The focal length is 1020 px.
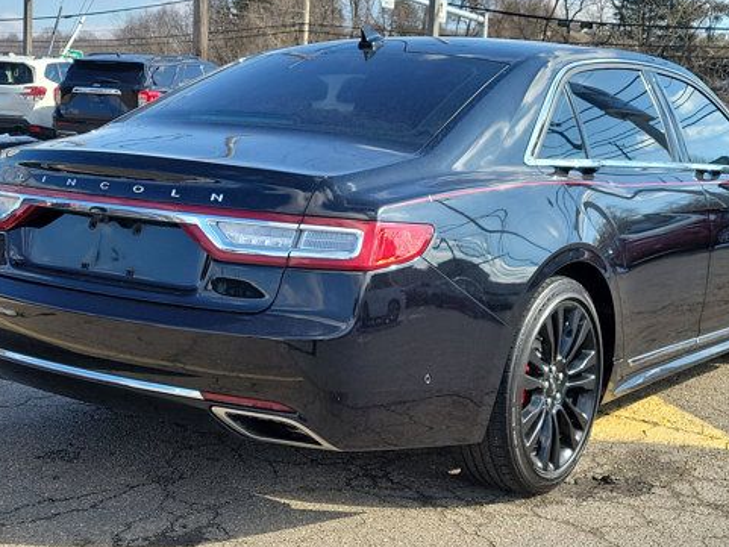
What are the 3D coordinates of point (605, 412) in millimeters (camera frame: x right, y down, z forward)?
(1136, 657, 4776)

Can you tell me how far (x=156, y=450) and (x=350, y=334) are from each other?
53.3 inches

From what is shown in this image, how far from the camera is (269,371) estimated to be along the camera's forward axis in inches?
115

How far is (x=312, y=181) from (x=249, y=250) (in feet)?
0.90

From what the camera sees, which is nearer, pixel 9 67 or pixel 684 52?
pixel 9 67

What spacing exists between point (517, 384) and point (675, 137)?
183 cm

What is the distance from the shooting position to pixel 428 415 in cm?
314

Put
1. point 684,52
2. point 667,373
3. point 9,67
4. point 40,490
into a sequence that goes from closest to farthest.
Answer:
1. point 40,490
2. point 667,373
3. point 9,67
4. point 684,52

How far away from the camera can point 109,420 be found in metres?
4.22

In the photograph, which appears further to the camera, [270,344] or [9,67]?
[9,67]

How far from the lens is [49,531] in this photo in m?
3.13

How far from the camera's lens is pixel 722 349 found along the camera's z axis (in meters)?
4.90

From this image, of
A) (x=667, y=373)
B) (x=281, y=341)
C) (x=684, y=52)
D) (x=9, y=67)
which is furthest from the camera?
(x=684, y=52)

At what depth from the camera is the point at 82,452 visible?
3.84 metres

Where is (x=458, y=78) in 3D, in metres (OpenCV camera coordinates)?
(0.35, -0.73, 3.83)

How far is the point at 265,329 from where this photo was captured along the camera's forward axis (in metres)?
2.91

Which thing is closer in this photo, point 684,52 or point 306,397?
point 306,397

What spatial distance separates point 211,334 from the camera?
295 centimetres

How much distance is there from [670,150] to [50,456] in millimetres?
2901

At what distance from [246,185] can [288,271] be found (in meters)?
0.29

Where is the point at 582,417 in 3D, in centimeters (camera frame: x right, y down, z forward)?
(82, 54, 380)

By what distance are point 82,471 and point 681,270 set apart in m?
2.53

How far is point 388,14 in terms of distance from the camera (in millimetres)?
66658
